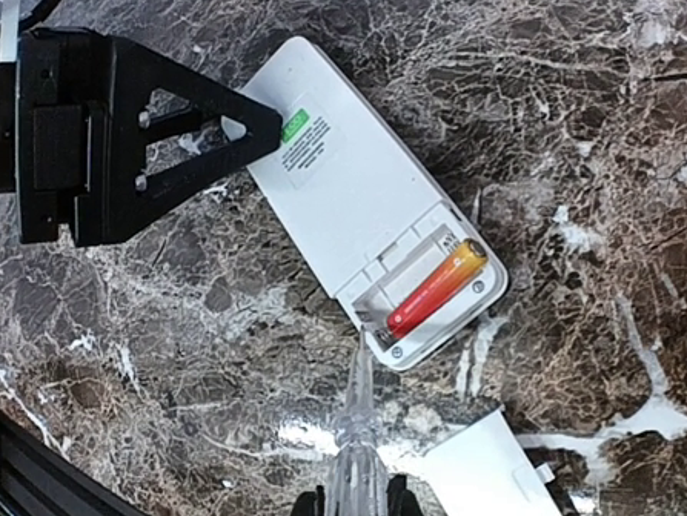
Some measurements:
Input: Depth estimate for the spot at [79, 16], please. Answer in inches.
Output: 13.7in
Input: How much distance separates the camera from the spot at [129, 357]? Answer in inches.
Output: 10.6in
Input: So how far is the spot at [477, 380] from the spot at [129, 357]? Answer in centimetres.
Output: 18.7cm
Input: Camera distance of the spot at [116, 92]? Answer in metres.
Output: 0.147m
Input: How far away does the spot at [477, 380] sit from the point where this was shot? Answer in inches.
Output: 6.9in
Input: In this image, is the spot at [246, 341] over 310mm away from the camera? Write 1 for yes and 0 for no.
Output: 0
